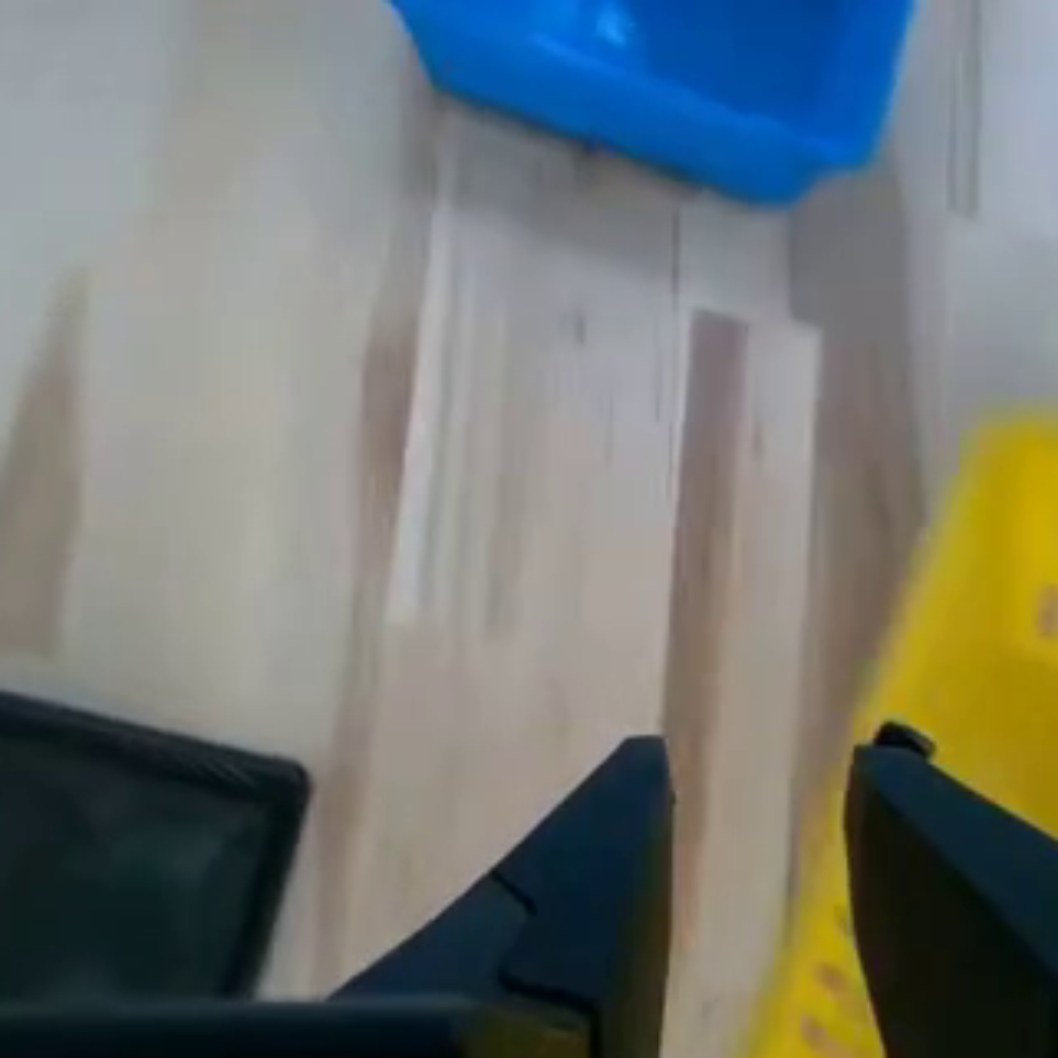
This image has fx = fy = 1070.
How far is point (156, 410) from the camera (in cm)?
32.8
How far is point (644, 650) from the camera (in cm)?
33.5
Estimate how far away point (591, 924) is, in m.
0.066
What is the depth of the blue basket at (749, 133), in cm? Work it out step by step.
True size ≈ 13.4 cm
Opposite edges: (472, 102), (888, 102)
Size in pixels = 888 − 472 = 416 px
Depth = focal length × true size ÷ size in pixels = 1070 × 13.4 ÷ 416 = 34.5 cm
